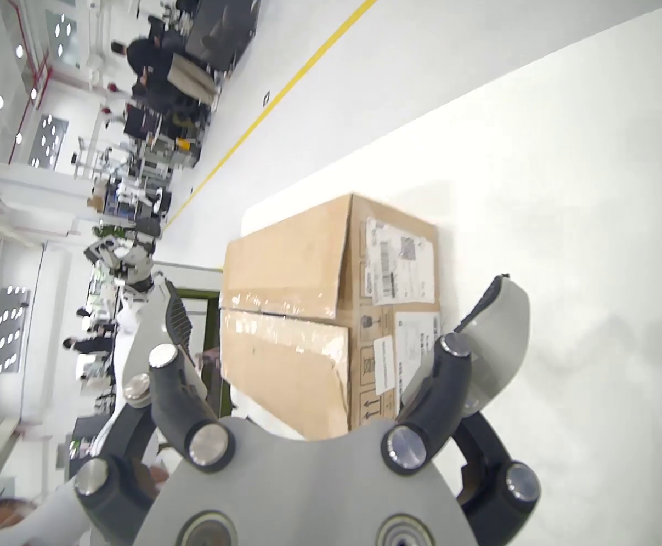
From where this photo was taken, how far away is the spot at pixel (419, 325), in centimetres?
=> 30.4 centimetres.
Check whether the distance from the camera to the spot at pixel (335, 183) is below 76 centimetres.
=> yes
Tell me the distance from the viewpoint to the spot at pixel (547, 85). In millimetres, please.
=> About 256 millimetres from the camera.
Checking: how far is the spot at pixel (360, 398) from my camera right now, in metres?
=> The camera is 0.234 metres from the spot at pixel (360, 398).
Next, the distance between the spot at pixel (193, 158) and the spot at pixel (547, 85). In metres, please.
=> I'd say 4.744 metres.
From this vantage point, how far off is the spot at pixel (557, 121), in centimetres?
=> The depth is 25.0 centimetres.
